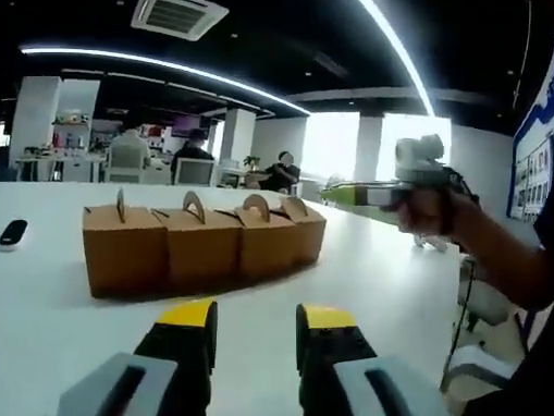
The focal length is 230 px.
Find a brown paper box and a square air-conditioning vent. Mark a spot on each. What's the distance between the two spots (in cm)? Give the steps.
Brown paper box: pixel (310, 223), depth ≈ 37.8 cm
Square air-conditioning vent: pixel (170, 12), depth ≈ 167.4 cm
Difference in the image plane ≈ 218.5 cm
Depth difference = 167.4 - 37.8 = 129.6 cm
Distance = √(difference in the image plane² + depth difference²) = √(218.5² + 129.6²) = 254.0 cm
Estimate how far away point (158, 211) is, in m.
0.290
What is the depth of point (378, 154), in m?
3.983
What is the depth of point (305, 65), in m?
3.125
